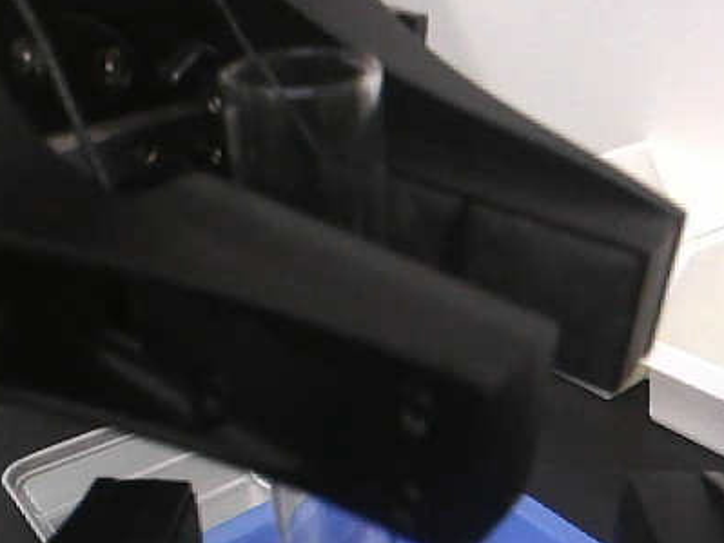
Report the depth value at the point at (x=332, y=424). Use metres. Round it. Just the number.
0.08
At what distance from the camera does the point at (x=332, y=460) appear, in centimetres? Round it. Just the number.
8
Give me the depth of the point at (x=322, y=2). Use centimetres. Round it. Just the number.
13
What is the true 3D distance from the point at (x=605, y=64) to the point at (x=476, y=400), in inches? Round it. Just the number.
30
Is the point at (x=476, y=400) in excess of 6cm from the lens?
Yes.
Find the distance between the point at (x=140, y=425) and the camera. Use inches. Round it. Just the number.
4
